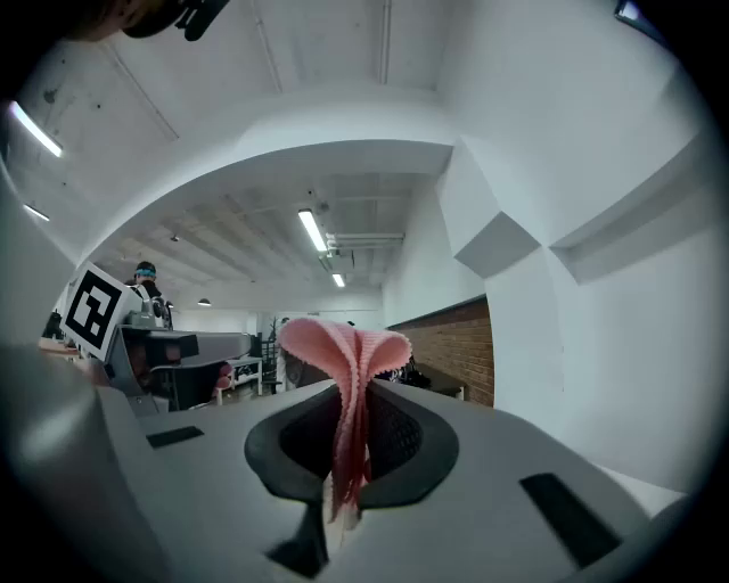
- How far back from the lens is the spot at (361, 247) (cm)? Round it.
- Around 304 cm.
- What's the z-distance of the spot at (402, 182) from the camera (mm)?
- 2079 mm.
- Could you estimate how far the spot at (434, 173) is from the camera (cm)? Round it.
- Around 92 cm.
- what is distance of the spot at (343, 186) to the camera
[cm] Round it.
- Maybe 233 cm.
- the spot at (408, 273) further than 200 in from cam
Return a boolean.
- false
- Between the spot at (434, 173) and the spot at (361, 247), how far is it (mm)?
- Around 2173 mm.
